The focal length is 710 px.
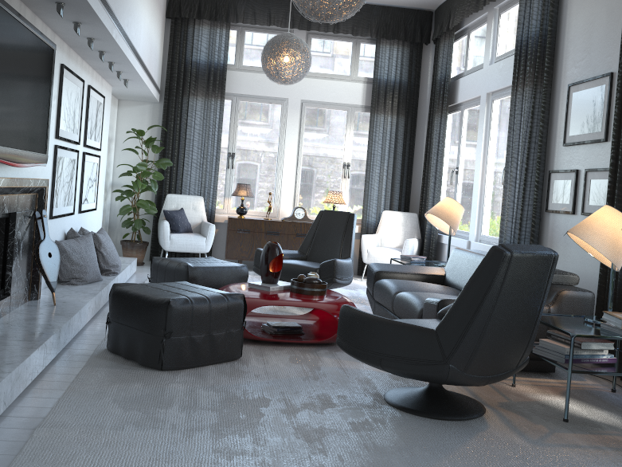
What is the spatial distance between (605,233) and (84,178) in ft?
13.7

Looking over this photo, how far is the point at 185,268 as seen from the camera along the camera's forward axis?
5.13 m

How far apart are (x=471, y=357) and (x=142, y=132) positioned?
553cm

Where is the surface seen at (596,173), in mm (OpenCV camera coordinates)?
(1948, -413, 4875)

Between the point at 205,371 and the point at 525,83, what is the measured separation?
3.80 meters

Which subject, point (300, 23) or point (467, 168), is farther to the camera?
point (300, 23)

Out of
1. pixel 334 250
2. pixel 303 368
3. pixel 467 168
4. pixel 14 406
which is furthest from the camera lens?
pixel 467 168

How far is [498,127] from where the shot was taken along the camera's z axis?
6.81 meters

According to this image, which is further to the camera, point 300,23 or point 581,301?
point 300,23

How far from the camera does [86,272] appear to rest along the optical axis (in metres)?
5.21

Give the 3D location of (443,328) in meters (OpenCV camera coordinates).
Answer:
(0.56, 0.40, 3.02)

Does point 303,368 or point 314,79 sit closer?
point 303,368

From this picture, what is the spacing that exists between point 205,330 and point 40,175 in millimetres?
1686

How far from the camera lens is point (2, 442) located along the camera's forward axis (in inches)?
98.4

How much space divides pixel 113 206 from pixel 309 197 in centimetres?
236

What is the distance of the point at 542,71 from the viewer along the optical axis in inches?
223

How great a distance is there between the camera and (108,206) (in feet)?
27.1

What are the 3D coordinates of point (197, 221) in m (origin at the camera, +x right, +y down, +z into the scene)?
(-1.33, -0.14, 8.20)

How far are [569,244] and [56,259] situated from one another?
3.57 meters

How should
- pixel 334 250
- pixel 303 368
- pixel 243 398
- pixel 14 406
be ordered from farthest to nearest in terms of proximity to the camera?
pixel 334 250 > pixel 303 368 > pixel 243 398 > pixel 14 406

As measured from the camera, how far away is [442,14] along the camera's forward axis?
813 cm

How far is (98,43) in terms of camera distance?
190 inches

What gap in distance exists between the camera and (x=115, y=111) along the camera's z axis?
320 inches
